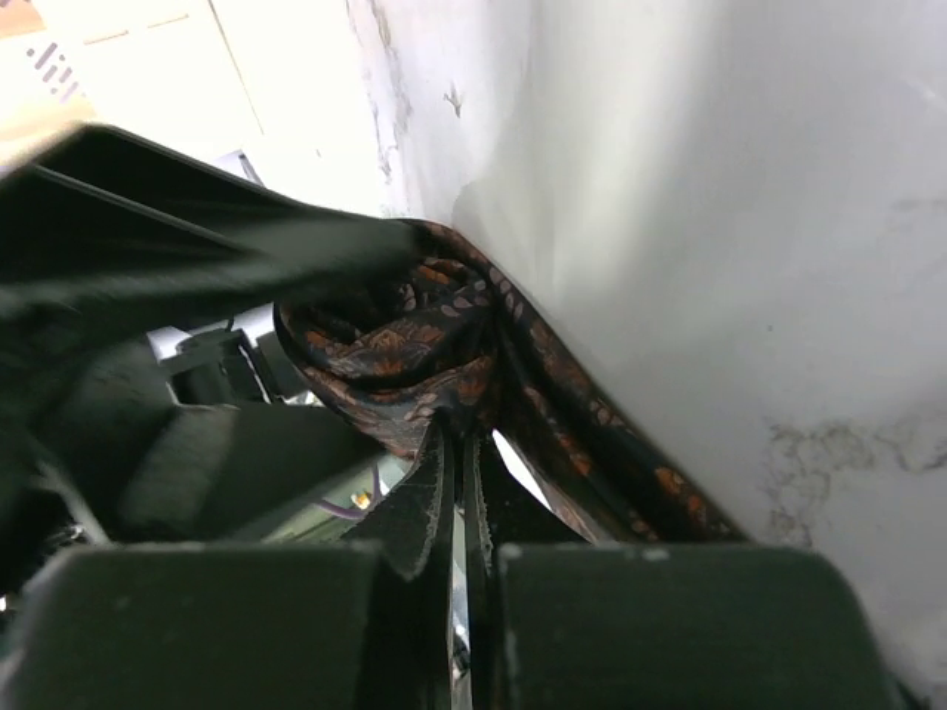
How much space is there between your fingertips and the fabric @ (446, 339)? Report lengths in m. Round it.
approx. 0.03m
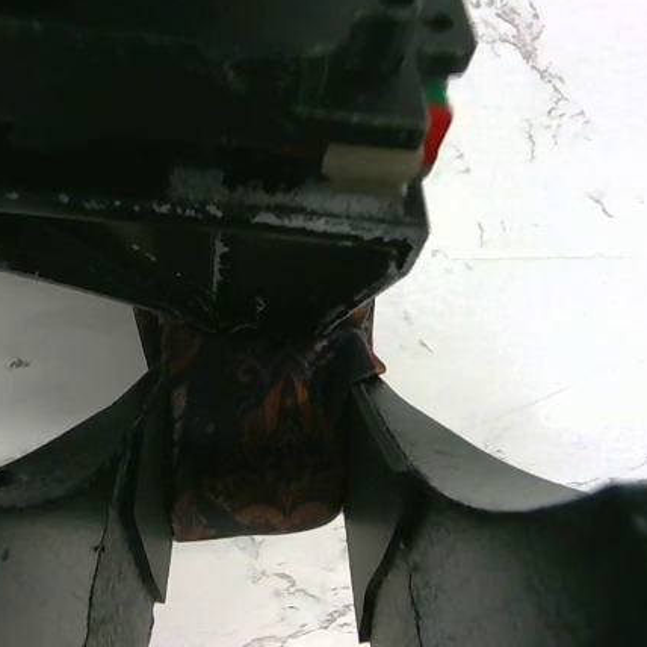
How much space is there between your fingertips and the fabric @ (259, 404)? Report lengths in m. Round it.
approx. 0.03m
